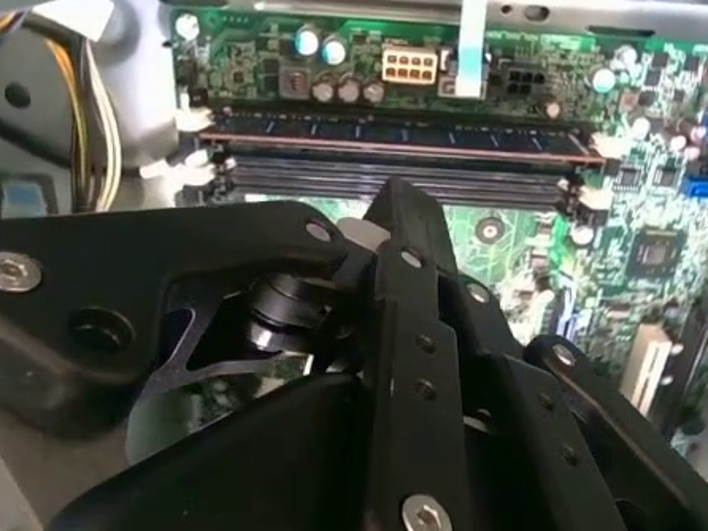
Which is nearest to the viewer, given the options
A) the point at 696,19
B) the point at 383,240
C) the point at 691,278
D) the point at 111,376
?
the point at 111,376

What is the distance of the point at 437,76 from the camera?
0.712 feet

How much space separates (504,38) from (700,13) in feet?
0.248

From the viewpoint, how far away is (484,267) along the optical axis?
0.869 ft

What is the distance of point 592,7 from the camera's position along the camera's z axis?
220mm

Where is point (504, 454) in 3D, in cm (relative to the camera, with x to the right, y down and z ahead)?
(2.0, 2.5, 8.5)

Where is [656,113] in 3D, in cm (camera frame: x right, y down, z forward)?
(11.4, -5.8, 22.8)

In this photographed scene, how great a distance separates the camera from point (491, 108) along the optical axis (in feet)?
0.750

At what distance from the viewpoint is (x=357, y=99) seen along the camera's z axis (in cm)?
22.3

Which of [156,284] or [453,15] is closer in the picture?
[156,284]

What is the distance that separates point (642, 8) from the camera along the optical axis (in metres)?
0.220

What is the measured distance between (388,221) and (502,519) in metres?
0.078

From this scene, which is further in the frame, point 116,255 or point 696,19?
point 696,19

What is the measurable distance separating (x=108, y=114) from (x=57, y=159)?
0.102 ft

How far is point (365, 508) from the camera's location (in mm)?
63

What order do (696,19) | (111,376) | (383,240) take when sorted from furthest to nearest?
(696,19) > (383,240) > (111,376)

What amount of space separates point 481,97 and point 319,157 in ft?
0.211

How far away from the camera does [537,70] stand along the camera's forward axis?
213mm

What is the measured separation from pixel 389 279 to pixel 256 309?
0.94 inches

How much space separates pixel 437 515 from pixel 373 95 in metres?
0.173

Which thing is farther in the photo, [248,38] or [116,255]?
[248,38]

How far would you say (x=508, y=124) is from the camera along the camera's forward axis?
22.3cm

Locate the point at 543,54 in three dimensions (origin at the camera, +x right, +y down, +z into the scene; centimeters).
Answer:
(6.8, -7.6, 21.9)
